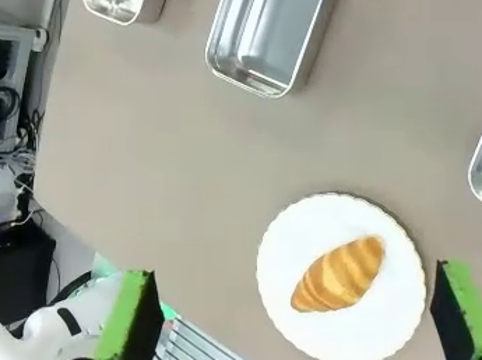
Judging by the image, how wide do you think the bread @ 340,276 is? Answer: 2.7 inches
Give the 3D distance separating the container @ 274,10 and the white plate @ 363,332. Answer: 16.4 inches
